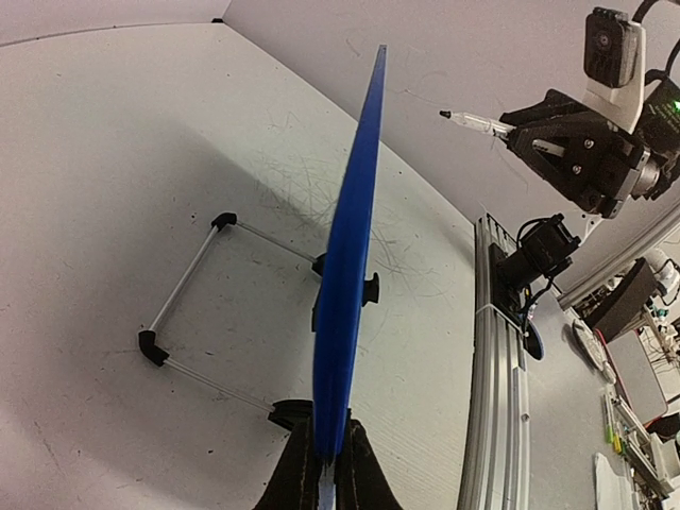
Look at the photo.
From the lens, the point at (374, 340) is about 34 centimetres away.
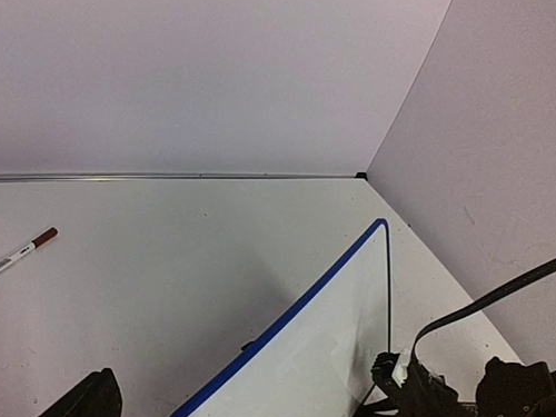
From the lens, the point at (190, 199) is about 64 centimetres away.
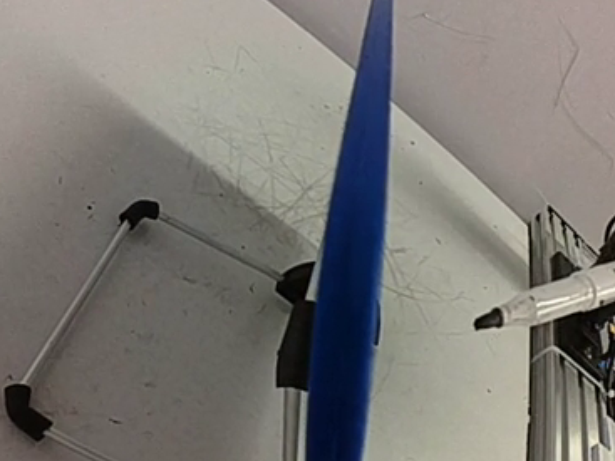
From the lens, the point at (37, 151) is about 31 centimetres away.
